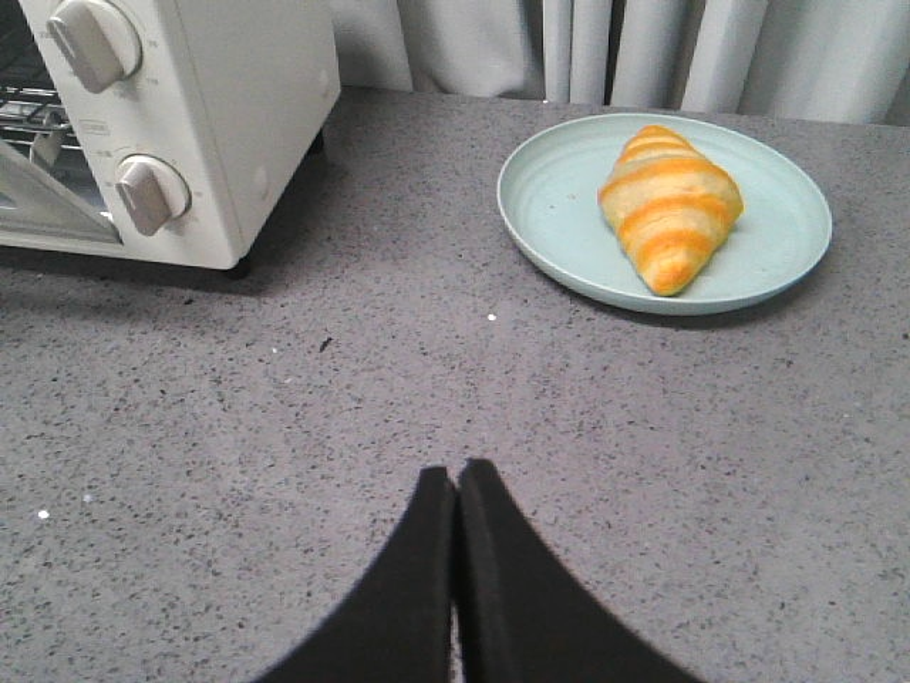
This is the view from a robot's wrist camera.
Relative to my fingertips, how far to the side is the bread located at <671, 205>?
Right by 12.6 cm.

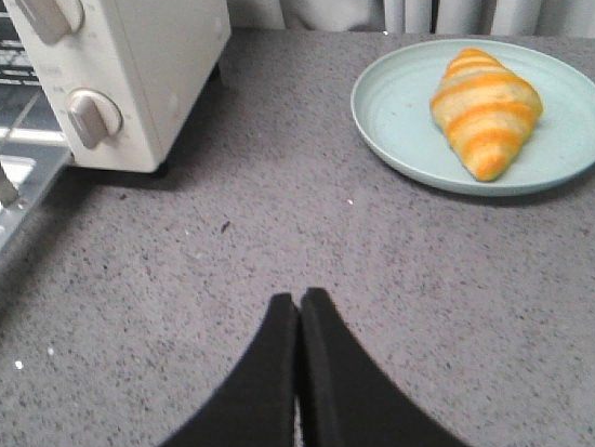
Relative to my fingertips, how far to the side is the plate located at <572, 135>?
Right by 22.0 cm.

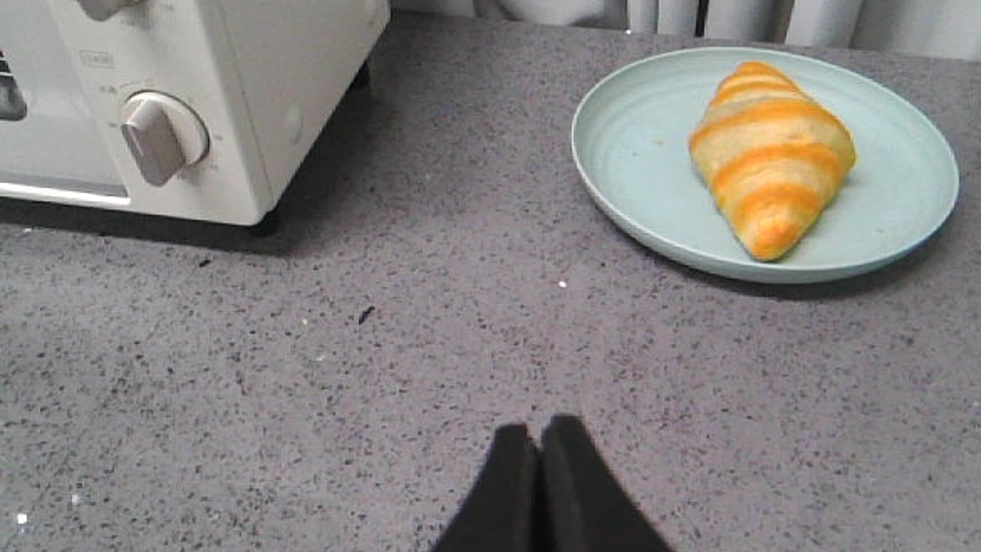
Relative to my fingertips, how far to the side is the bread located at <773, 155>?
Right by 11.9 cm.

